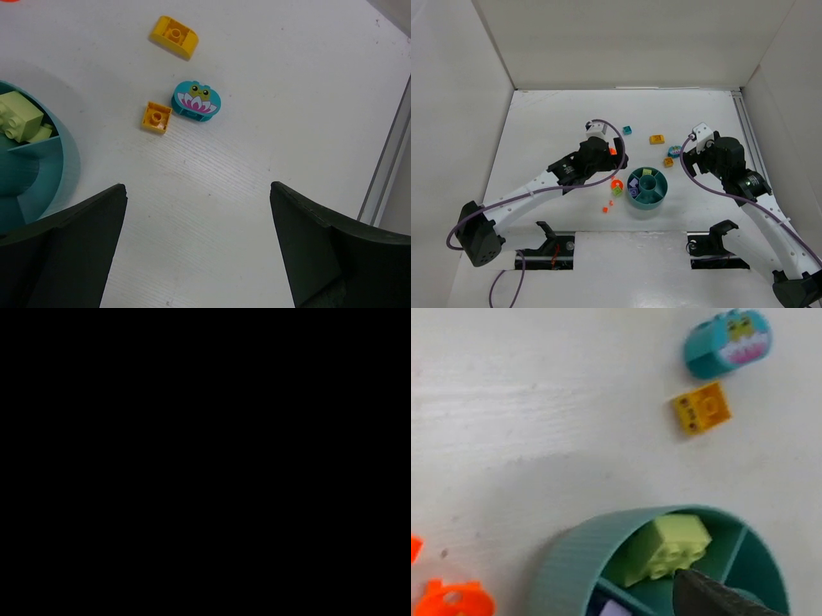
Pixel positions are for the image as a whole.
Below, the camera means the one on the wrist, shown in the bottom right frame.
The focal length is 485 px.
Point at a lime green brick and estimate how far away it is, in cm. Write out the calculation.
Position in the image: (674, 543)
Edges: (611, 569), (704, 528)
Apparent span = sqrt((704 - 611)^2 + (569 - 528)^2) = 102 px
Actual span ≈ 5.7 cm
Distance = focal length * actual span / apparent span = 485 * 5.7 / 102 = 27.1 cm
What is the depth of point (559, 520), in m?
0.33
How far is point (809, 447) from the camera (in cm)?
43.6
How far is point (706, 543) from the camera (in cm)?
26.5
